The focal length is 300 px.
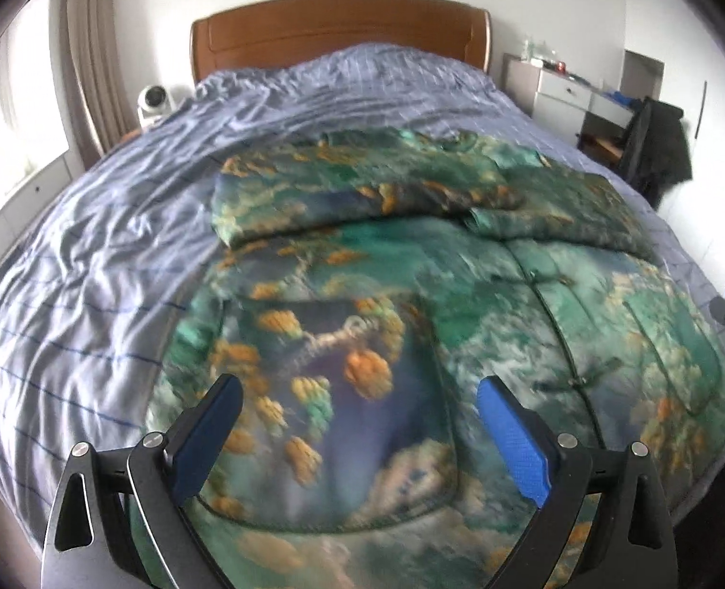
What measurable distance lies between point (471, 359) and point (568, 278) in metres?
0.134

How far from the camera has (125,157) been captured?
501 mm

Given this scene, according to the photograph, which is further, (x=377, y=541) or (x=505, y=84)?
(x=505, y=84)

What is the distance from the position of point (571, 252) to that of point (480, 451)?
0.215 metres

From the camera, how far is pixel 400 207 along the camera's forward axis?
0.257 m

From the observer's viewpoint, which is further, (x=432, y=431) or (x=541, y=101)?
(x=541, y=101)

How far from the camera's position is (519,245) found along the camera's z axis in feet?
0.781

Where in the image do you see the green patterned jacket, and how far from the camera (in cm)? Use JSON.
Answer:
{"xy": [480, 313], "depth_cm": 17.8}

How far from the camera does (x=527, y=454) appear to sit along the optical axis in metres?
0.065

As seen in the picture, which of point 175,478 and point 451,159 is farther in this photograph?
point 451,159

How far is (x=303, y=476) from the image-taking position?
0.111 metres

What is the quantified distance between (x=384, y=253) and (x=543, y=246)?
15.3 cm

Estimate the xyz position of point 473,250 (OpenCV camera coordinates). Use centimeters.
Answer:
(9.0, -3.5, 22.6)

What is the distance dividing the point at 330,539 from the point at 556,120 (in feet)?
6.551

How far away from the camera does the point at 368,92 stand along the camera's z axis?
0.918 meters

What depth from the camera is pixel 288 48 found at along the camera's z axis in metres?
1.174

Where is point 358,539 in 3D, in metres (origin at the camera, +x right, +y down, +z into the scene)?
(-0.001, 0.101, 0.091)

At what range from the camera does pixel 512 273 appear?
20.8 centimetres
